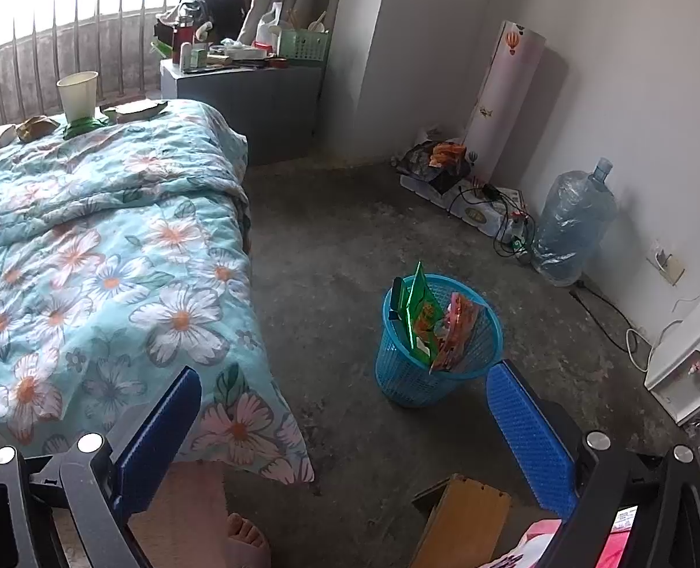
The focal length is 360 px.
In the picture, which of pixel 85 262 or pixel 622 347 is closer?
pixel 85 262

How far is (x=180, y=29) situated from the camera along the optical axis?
3.115 feet

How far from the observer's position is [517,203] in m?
1.33

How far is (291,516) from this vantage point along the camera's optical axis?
562 millimetres

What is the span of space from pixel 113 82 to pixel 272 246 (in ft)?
6.26

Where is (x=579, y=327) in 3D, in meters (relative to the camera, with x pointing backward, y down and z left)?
(-1.071, 0.160, -0.815)

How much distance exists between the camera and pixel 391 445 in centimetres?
70.1

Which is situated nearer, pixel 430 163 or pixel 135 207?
pixel 135 207

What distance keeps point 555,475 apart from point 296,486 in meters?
0.66

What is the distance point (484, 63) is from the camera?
53.12 inches

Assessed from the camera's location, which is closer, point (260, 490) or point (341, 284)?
point (260, 490)

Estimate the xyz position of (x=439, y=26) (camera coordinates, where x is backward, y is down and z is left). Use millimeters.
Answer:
(-1165, -1068, -381)

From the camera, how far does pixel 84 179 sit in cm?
31.4

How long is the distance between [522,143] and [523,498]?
4.519 ft

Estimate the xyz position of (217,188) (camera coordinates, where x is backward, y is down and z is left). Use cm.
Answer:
(-37.2, -10.7, 14.9)

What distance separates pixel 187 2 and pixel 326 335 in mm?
1608

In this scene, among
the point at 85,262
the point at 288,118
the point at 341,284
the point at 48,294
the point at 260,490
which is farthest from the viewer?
the point at 288,118

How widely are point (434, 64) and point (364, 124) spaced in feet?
1.41

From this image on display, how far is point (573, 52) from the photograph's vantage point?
3.262ft

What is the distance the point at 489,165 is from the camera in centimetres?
138.0

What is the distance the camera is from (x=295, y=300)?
36.45 inches

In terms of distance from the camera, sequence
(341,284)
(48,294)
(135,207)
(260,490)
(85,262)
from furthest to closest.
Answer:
(341,284) > (260,490) > (135,207) > (85,262) > (48,294)

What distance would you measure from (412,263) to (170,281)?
927mm
